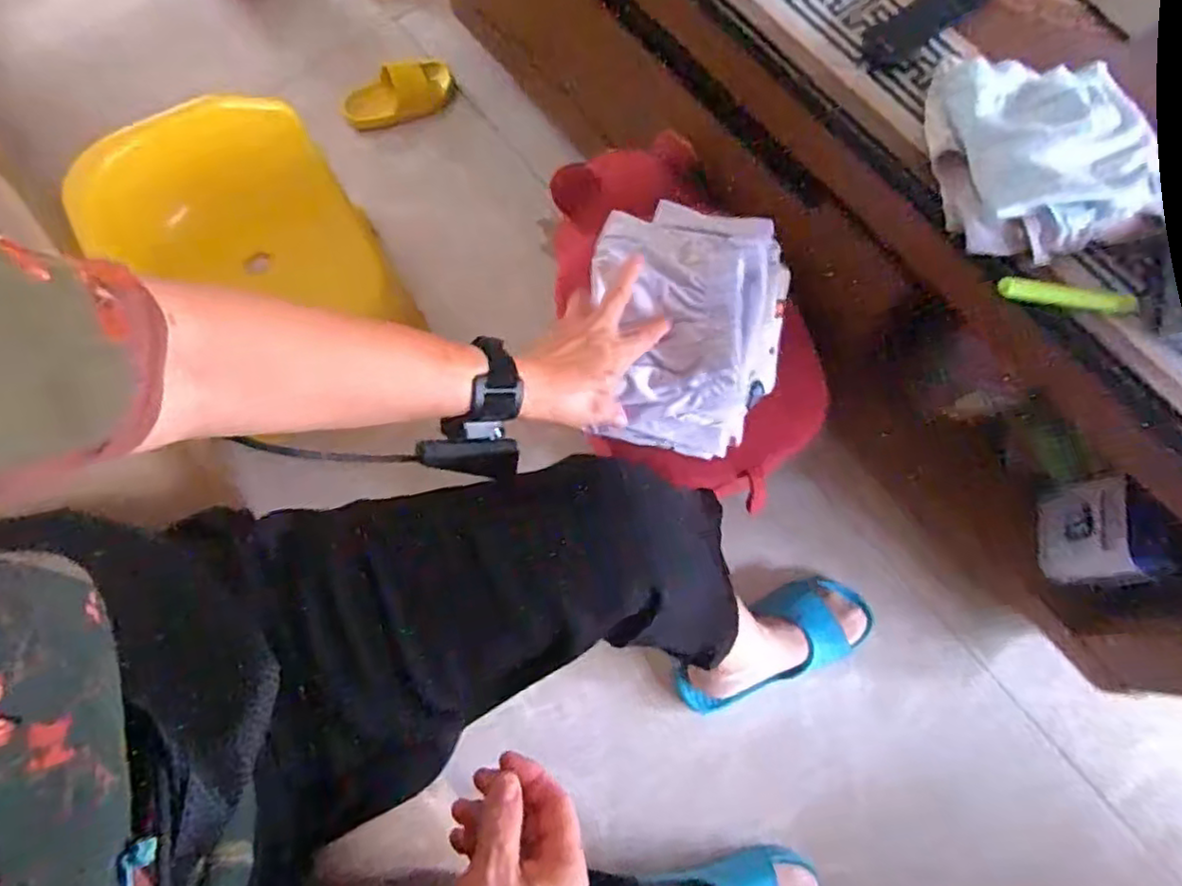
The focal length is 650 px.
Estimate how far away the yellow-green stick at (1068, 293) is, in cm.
47.6
